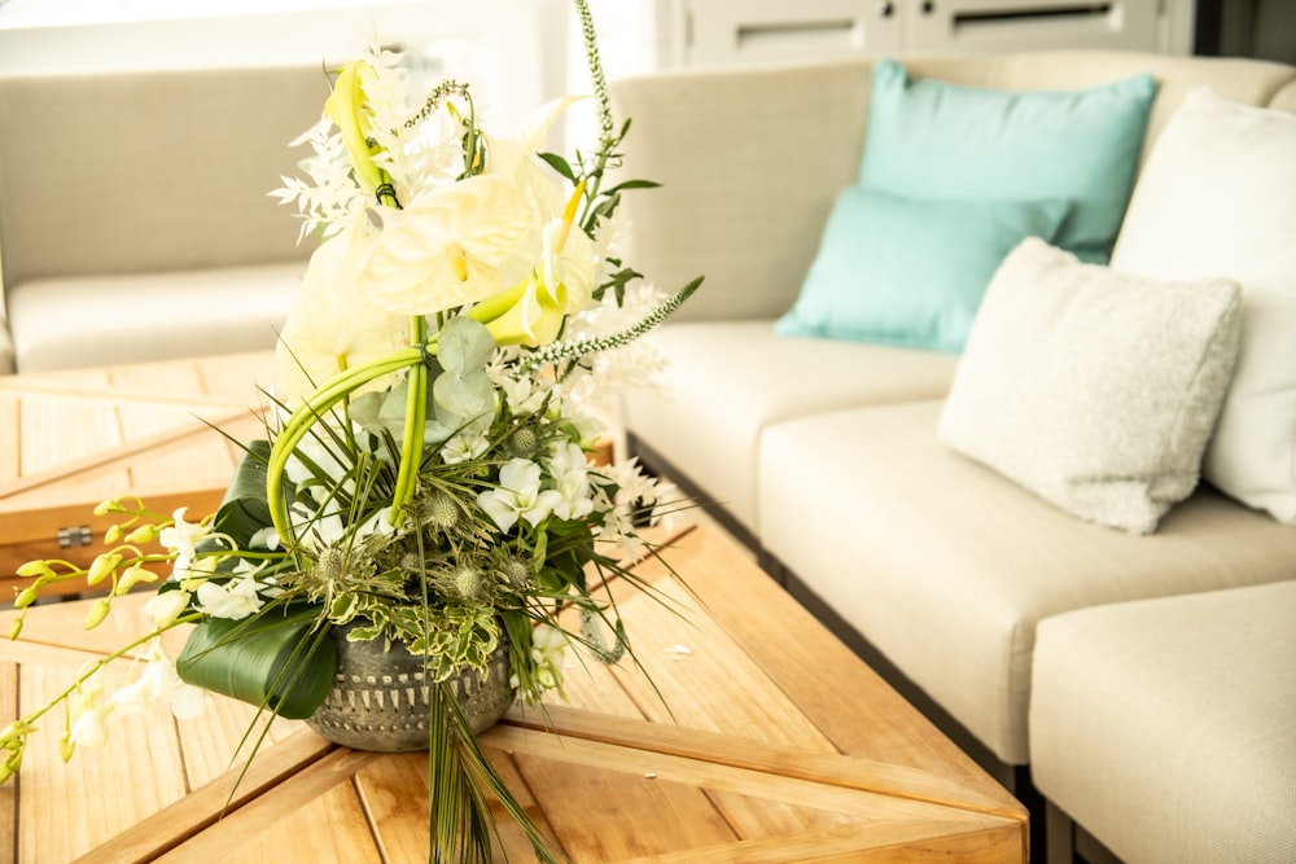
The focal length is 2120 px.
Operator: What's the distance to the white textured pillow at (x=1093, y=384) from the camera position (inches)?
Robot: Around 114.5 inches.
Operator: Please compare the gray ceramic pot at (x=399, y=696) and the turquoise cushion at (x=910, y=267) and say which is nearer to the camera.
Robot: The gray ceramic pot.
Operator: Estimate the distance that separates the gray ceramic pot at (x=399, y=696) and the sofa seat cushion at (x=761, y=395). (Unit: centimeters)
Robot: Around 141.0 centimeters.
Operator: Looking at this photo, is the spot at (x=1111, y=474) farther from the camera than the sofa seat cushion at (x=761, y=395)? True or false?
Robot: False.
